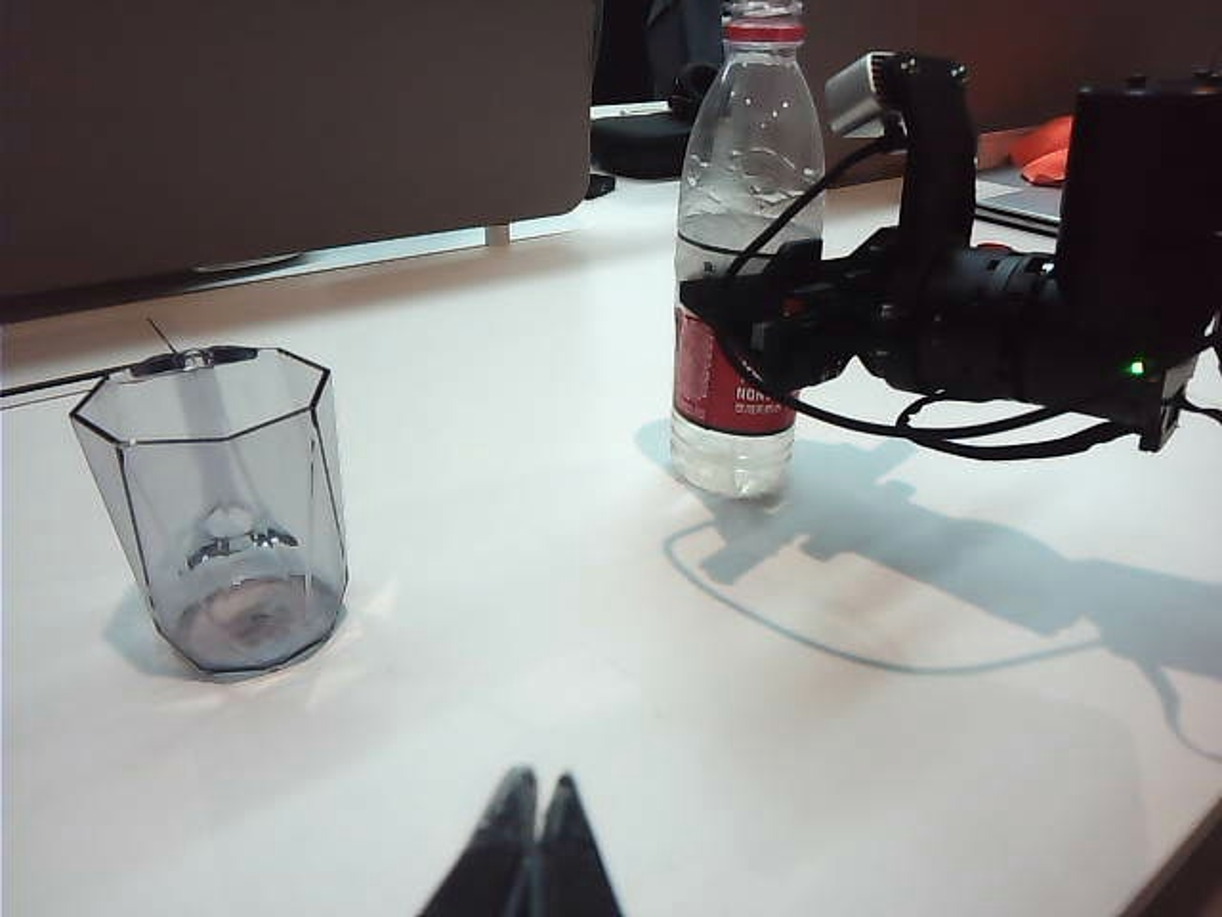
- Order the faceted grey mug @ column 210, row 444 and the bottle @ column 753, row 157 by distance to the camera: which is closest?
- the faceted grey mug
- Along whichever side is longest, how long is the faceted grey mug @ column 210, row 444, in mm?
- 123 mm
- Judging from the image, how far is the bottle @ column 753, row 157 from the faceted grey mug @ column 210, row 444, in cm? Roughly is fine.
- 24 cm
